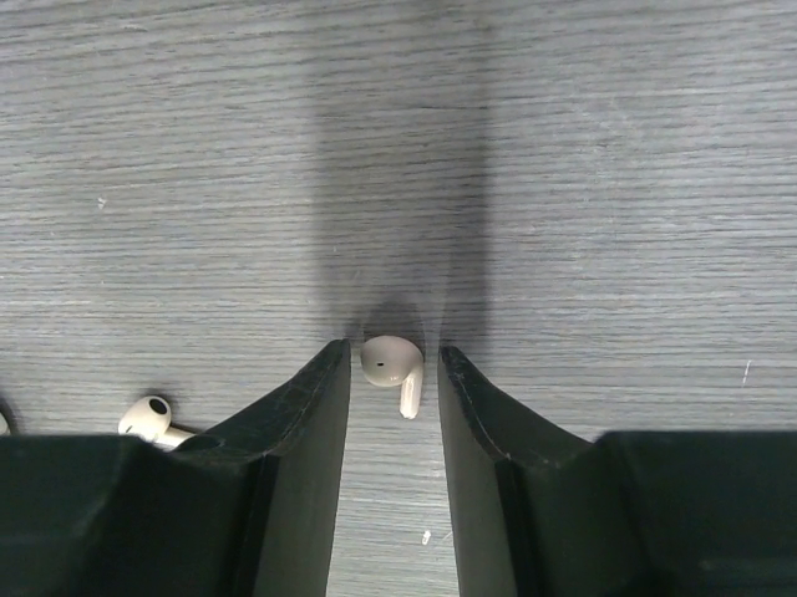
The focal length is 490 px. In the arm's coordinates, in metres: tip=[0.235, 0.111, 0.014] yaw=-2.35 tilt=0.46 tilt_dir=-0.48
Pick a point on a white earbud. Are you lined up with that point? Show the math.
White earbud: at (391, 360)
Going straight down, the gripper lands at: (391, 356)
Gap right in the picture ~ 0.001 m
Gap up in the picture ~ 0.002 m
Picture right, in the arm's axes = (cos(yaw), sin(yaw)) = (cos(-2.35), sin(-2.35)) = (-0.703, -0.711)
Picture up, in the arm's axes = (-sin(yaw), cos(yaw)) = (0.711, -0.703)
Move = gap right * picture right + gap up * picture up = 0.001 * (-0.703, -0.711) + 0.002 * (0.711, -0.703) = (0.001, -0.002) m
Goal = tip + move = (0.235, 0.111) + (0.001, -0.002) = (0.236, 0.109) m
Length of the move = sqrt(0.001**2 + (-0.002)**2) = 0.002 m
Lined up (within 0.02 m)? 0.002 < 0.02, so yes
